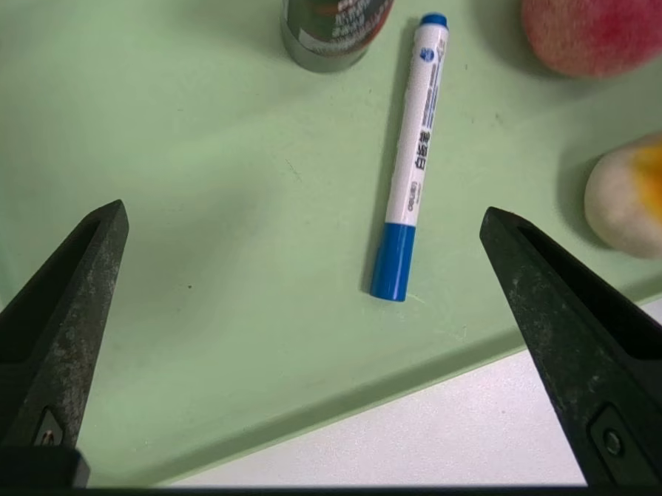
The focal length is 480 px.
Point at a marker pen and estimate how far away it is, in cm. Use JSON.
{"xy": [393, 264], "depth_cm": 23.4}
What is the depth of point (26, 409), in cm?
6.8
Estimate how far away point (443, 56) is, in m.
0.24
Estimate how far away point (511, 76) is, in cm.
25.0
